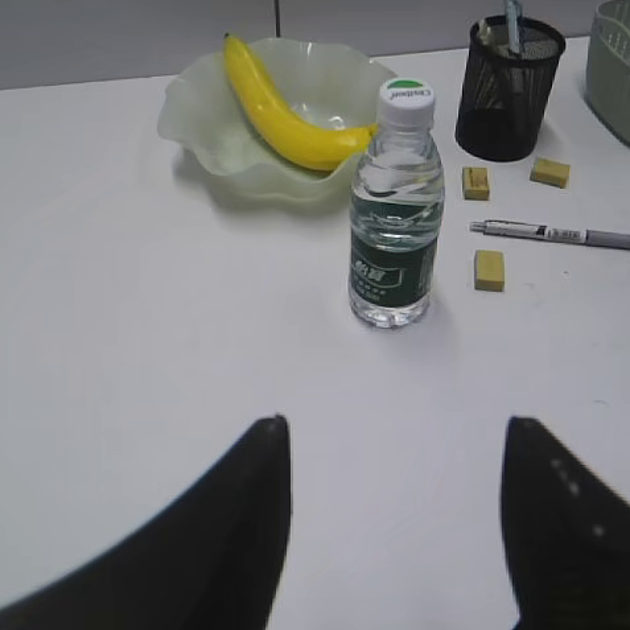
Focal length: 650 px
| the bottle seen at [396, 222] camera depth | 38.5 cm |
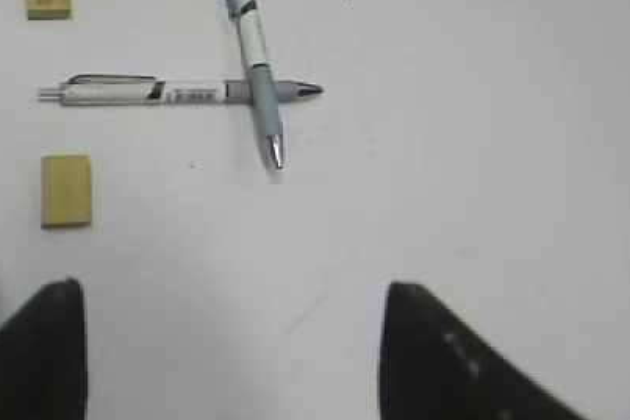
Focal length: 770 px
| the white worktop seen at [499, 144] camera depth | 42.8 cm |
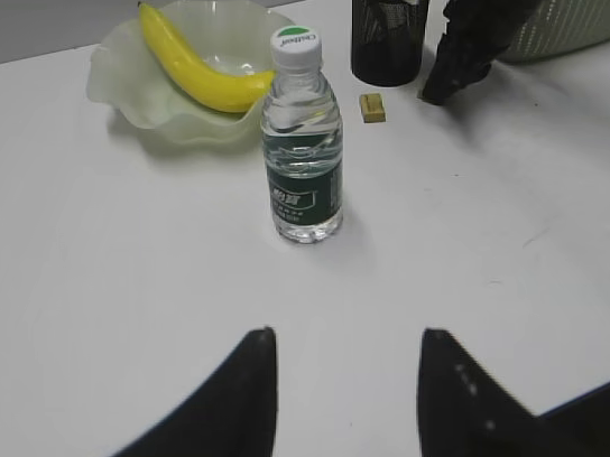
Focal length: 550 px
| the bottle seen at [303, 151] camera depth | 37.4 cm |
